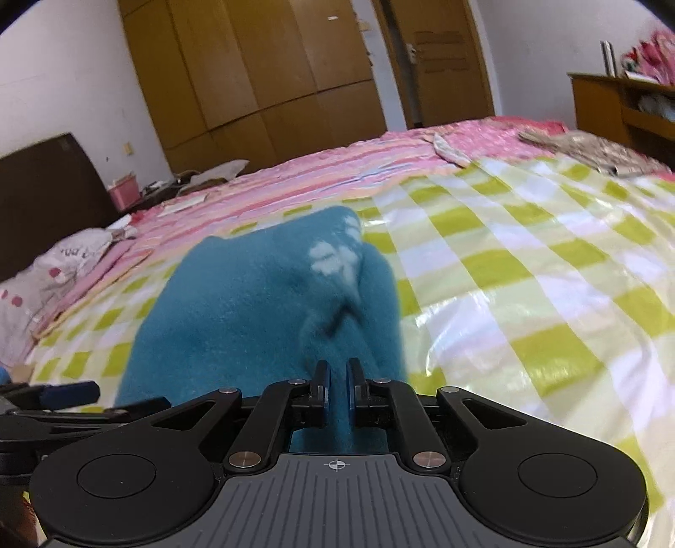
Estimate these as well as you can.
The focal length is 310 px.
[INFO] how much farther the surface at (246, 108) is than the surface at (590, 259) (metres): 1.656
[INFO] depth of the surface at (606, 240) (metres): 0.255
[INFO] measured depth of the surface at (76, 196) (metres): 1.015
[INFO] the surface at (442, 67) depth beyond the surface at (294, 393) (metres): 1.993
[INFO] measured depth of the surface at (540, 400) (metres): 0.159
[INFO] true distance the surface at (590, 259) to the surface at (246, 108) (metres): 2.275
